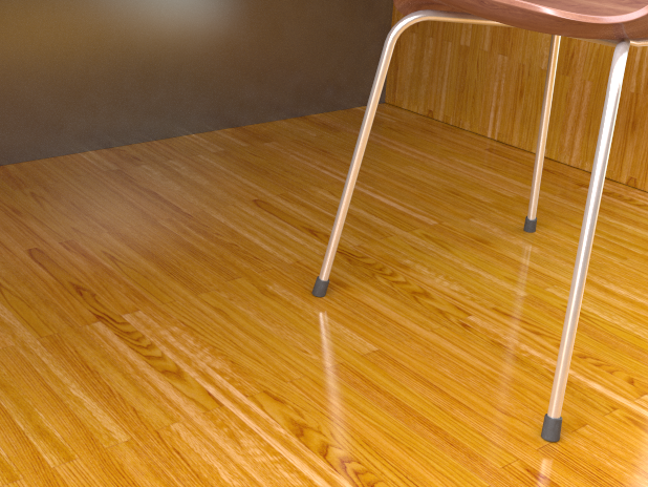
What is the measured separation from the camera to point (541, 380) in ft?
3.36

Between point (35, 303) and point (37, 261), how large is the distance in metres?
0.12

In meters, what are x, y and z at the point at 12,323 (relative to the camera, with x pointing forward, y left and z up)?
(1.06, 0.36, -0.09)

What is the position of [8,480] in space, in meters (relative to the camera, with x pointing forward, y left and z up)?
(0.81, 0.28, -0.21)

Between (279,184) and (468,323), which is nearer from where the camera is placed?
(468,323)

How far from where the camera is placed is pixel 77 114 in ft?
5.25

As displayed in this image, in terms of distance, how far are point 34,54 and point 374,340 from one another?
2.67ft

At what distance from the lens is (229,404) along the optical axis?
3.08 ft

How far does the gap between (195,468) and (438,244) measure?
62cm

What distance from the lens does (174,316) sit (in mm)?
1099

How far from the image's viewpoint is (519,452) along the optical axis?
90 cm

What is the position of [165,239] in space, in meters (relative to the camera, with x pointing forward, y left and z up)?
(1.30, 0.22, 0.01)

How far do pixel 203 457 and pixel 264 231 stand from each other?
54 centimetres

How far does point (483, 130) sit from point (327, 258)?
81 cm

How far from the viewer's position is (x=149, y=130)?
1707mm

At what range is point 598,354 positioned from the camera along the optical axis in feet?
3.56

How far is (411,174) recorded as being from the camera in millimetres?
1629

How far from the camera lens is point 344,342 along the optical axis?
1.07 metres

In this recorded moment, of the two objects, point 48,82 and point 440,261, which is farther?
point 48,82

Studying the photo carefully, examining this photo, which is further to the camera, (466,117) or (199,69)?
(466,117)

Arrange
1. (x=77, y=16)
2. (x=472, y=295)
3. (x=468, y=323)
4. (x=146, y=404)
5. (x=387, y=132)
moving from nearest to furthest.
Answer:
(x=146, y=404) → (x=468, y=323) → (x=472, y=295) → (x=77, y=16) → (x=387, y=132)

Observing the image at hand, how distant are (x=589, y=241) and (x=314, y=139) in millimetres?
971

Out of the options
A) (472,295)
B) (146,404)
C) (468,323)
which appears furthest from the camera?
(472,295)
